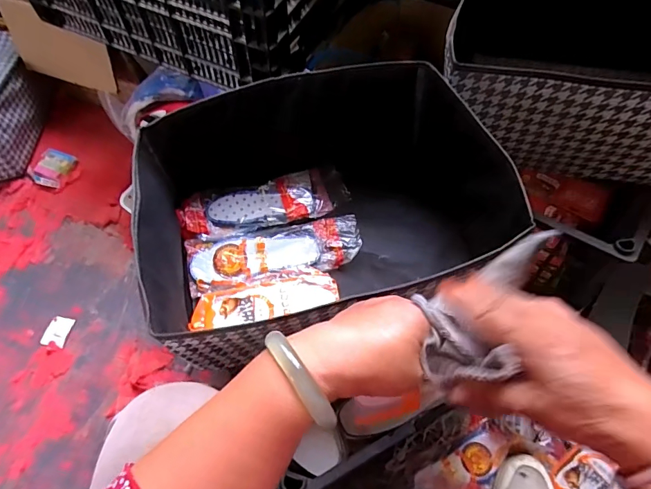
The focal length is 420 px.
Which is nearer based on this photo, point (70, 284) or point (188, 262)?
point (188, 262)

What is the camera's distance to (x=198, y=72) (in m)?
0.834

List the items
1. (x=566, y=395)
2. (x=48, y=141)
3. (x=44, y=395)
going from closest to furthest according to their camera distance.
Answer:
(x=566, y=395)
(x=44, y=395)
(x=48, y=141)

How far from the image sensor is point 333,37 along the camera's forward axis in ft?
2.970

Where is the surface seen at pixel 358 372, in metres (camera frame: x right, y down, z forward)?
(0.021, 0.083, 0.272)

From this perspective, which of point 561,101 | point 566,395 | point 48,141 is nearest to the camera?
point 566,395

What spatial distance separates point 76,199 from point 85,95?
28.4 cm

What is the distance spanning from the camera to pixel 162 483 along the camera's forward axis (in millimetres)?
255

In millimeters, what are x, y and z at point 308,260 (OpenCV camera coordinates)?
(-26, 23, 630)

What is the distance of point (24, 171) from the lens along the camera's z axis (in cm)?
116.0

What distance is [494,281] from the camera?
359 millimetres

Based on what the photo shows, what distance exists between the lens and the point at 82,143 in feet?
3.853

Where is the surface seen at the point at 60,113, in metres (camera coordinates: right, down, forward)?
(-0.800, -0.393, 1.270)

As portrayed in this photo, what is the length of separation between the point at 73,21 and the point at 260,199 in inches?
24.56

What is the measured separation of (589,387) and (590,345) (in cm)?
2.7

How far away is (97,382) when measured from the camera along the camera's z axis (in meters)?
0.861

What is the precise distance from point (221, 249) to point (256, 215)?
81mm

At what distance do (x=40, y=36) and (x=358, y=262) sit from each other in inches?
40.27

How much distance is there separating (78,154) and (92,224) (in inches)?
9.73

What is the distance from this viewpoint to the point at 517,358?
0.878ft

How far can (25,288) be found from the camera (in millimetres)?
978

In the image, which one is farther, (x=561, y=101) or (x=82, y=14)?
(x=82, y=14)

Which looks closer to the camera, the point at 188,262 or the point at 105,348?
the point at 188,262
